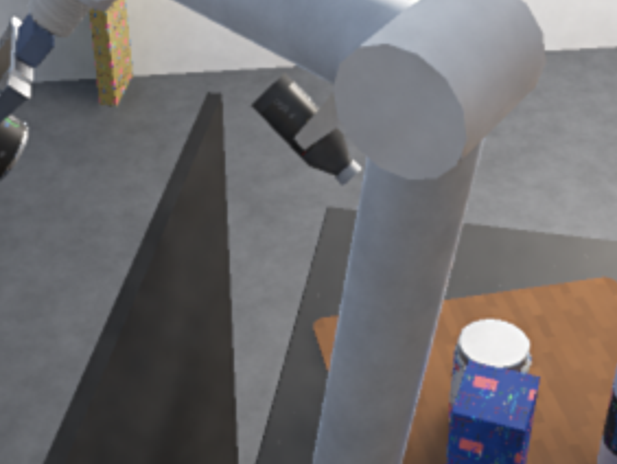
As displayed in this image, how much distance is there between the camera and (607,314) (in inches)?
63.15

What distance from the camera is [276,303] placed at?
2.938 m

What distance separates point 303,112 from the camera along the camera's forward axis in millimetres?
1472

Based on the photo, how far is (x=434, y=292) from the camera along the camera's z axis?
38.66 inches

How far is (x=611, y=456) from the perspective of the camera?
4.551 ft

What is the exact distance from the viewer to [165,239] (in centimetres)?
148.6

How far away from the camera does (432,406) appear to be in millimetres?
1485
